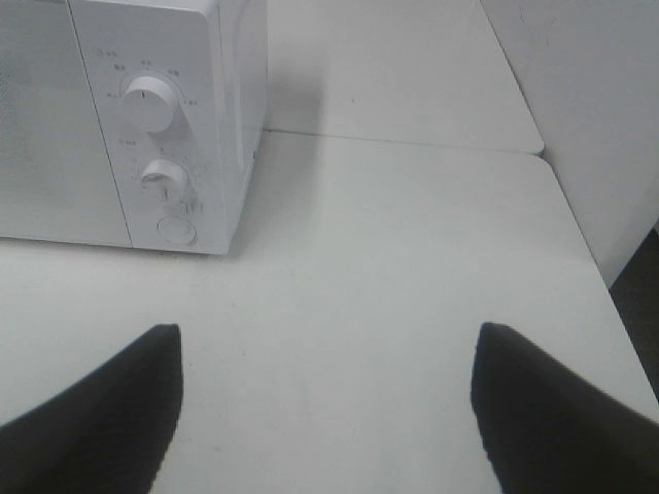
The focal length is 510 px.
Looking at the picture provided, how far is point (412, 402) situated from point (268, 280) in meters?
0.178

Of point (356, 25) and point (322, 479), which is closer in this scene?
point (322, 479)

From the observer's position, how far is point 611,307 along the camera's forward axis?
20.38 inches

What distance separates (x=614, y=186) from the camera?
1.762 ft

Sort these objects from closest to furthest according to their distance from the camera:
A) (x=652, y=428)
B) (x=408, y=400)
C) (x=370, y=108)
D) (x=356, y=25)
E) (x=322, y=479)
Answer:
(x=652, y=428)
(x=322, y=479)
(x=408, y=400)
(x=370, y=108)
(x=356, y=25)

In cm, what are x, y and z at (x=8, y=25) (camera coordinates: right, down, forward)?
(-21.8, -13.7, 35.3)

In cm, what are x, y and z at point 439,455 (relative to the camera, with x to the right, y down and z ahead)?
(8.4, 17.5, 39.5)

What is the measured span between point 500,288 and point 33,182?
0.448 m

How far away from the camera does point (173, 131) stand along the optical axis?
0.406m

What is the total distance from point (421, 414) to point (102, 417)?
376 mm

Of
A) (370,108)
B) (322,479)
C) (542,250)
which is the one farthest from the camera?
(370,108)

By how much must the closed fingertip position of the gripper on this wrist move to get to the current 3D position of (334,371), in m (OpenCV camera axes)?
(0.004, 0.092, 0.319)

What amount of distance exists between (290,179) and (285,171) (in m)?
0.017

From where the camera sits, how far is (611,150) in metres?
0.547

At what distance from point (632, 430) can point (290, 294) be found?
43.0 centimetres

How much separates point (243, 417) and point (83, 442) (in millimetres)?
354

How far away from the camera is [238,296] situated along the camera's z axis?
19.27 inches

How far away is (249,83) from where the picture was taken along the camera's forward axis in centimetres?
52.9

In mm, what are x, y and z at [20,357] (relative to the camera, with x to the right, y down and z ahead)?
(-255, 108, 429)

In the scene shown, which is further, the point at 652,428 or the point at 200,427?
the point at 200,427

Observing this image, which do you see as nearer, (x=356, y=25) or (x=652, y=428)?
(x=652, y=428)

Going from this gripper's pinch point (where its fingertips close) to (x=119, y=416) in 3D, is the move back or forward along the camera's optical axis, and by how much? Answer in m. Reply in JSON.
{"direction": "back", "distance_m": 0.035}

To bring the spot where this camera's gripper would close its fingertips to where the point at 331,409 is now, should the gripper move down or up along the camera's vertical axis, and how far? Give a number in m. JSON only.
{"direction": "down", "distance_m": 0.116}

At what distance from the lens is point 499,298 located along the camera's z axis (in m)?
0.512

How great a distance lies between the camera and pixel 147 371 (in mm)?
97

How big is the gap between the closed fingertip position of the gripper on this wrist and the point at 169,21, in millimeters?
303

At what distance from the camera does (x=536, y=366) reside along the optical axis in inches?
3.77
